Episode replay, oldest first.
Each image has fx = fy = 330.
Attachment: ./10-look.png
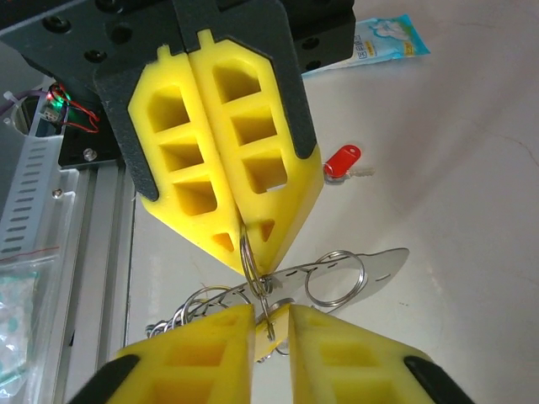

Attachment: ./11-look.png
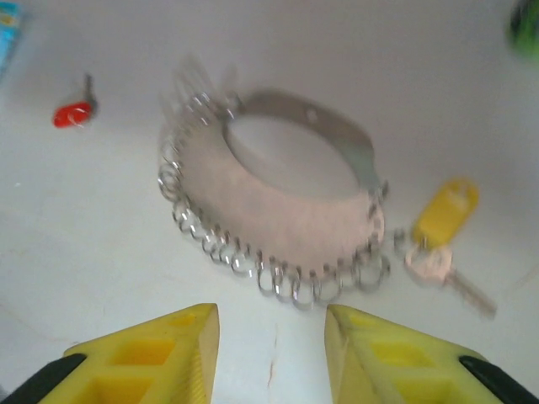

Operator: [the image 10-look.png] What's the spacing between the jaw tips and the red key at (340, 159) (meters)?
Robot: 0.270
